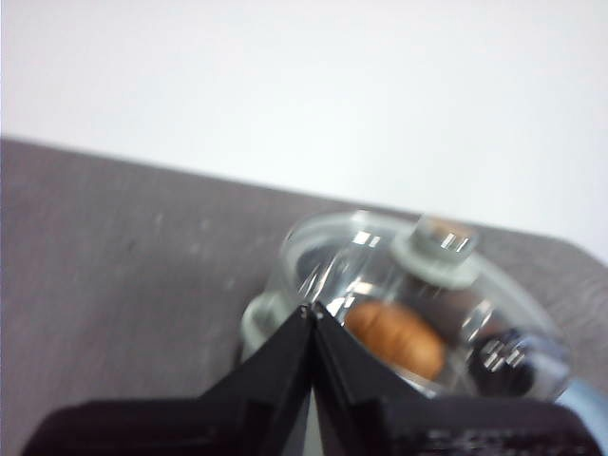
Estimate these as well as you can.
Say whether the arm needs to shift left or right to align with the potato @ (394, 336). Right.
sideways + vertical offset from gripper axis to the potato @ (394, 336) 70 millimetres right, then 138 millimetres down.
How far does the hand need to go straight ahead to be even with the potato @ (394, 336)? Approx. 190 millimetres.
